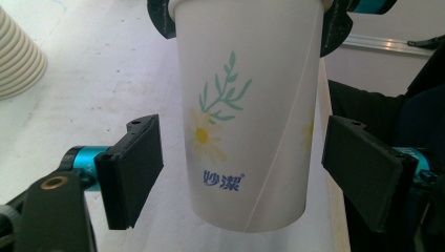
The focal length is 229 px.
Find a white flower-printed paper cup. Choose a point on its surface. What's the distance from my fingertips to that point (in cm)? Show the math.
Where the fingertips would meet: at (242, 140), depth: about 11.4 cm
White flower-printed paper cup: at (247, 115), depth: about 6.6 cm
Forward = object depth - fingertip depth = 6.6 - 11.4 = -4.8 cm
Right of the fingertips: about -0.3 cm
Down from the fingertips: about -1.1 cm
Distance = sqrt(forward^2 + right^2 + down^2) = sqrt((-4.8)^2 + (-0.3)^2 + (-1.1)^2) = 4.9 cm
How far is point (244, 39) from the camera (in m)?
0.063
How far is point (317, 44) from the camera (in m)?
0.078
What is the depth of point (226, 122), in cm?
7.9
